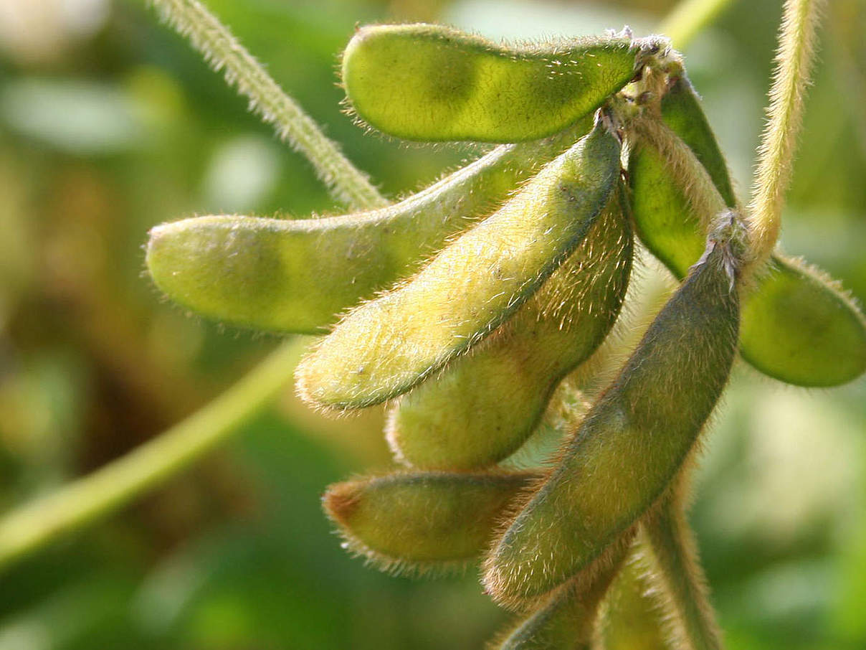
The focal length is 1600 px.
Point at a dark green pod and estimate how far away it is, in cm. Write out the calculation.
Position in the image: (330, 245)
Opposite edges: (170, 297), (590, 128)
Size in pixels = √((590 - 170)² + (297 - 128)²) = 453 px
Actual size ≈ 5.0 cm
Distance from the camera = focal length · actual size / size in pixels = 1600 · 5.0 / 453 = 17.7 cm
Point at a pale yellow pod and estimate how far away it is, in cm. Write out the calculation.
Position in the image: (465, 283)
Opposite edges: (315, 403), (619, 158)
Size in pixels = √((619 - 315)² + (403 - 158)²) = 390 px
Actual size ≈ 3.9 cm
Distance from the camera = focal length · actual size / size in pixels = 1600 · 3.9 / 390 = 16.0 cm
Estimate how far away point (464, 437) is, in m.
0.172
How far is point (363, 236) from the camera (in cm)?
17.3
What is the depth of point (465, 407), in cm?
17.1
